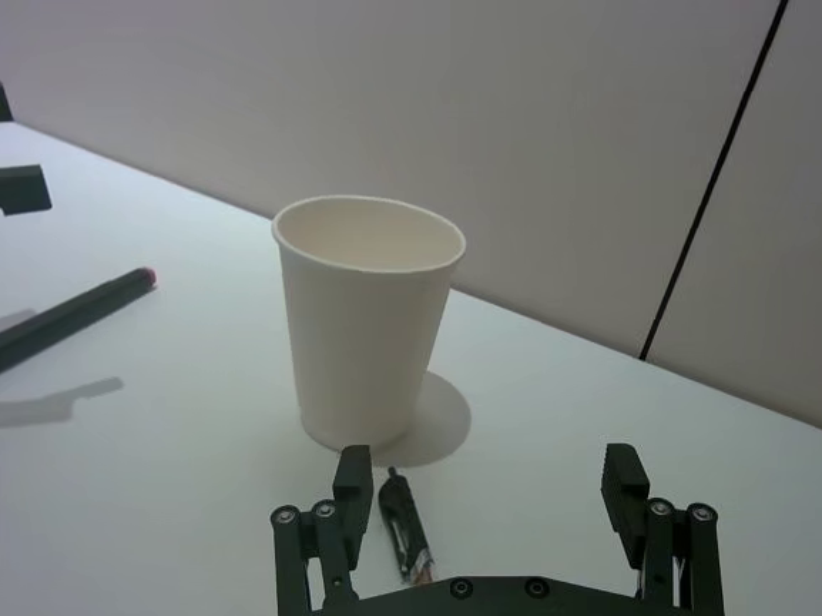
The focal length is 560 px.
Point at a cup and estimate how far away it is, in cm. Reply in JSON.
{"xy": [366, 321], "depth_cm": 24.1}
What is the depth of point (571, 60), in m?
0.358
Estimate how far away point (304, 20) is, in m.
0.429
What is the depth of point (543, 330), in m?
0.439
